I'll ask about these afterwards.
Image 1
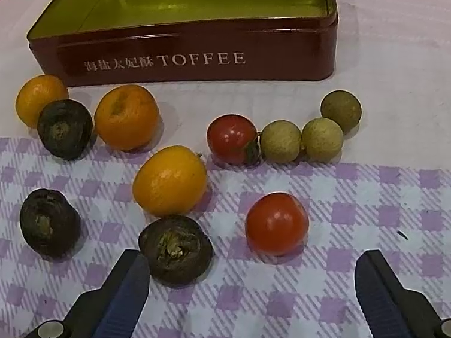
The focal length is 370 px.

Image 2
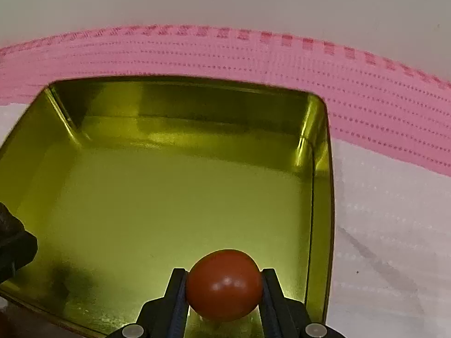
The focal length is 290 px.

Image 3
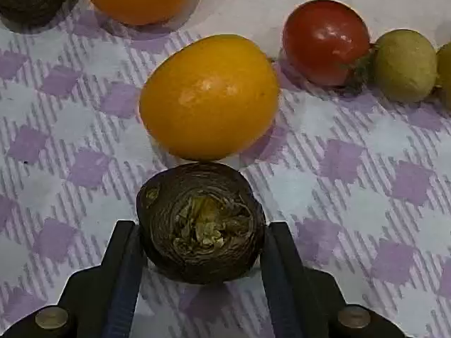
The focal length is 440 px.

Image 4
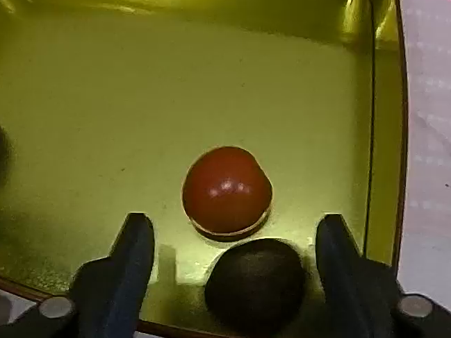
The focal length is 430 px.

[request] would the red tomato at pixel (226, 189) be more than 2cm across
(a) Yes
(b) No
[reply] (a) Yes
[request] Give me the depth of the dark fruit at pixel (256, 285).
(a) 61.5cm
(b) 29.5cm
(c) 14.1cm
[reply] (c) 14.1cm
